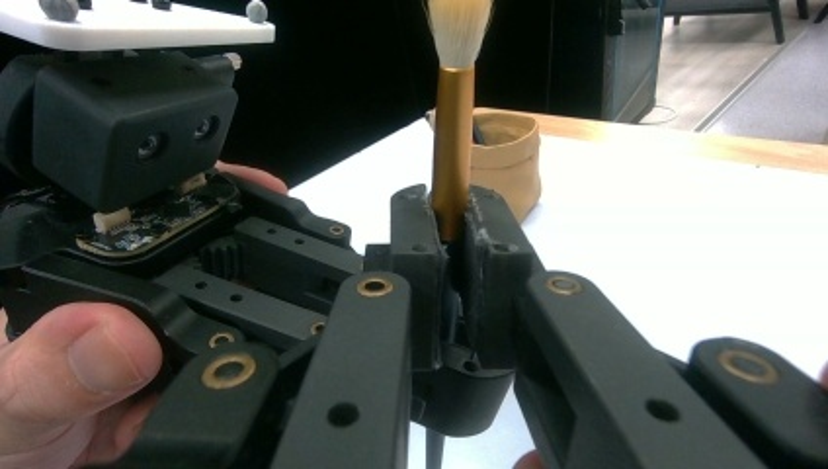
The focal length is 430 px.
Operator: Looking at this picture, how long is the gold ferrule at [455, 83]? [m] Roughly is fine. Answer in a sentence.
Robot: Judging from the image, the gold ferrule at [455, 83] is about 0.04 m long.
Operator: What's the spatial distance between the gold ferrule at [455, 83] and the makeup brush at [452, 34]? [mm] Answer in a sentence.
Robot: The estimated distance from the makeup brush at [452, 34] to the gold ferrule at [455, 83] is 10 mm.
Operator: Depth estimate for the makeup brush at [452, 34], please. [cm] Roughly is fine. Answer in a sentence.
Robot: Relative to the camera, the makeup brush at [452, 34] sits at a depth of 8 cm.
